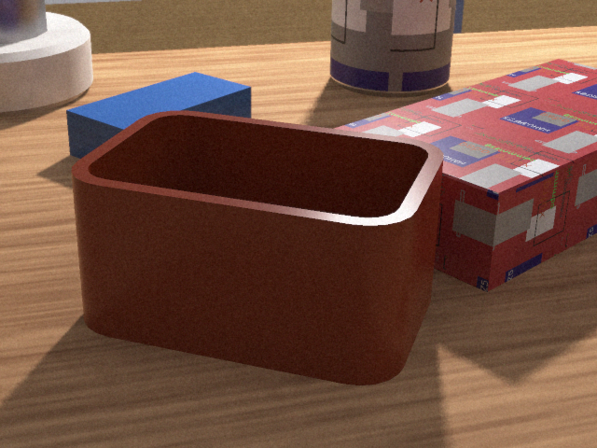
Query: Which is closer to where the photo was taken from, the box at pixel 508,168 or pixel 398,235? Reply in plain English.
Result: Of the two, the box at pixel 508,168 and pixel 398,235, the one nearest the camera is pixel 398,235.
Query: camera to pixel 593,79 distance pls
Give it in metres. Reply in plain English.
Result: The distance from the camera to pixel 593,79 comes out to 0.475 meters.
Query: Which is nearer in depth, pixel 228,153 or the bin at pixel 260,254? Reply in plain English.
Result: From the camera's viewpoint, the closer of pixel 228,153 and the bin at pixel 260,254 is the bin at pixel 260,254.
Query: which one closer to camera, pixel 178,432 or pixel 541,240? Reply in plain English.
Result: Pixel 178,432 and pixel 541,240 differ in depth, and the closer of them is pixel 178,432.
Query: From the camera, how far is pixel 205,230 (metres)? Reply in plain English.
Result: Pixel 205,230 is at a depth of 0.299 meters.
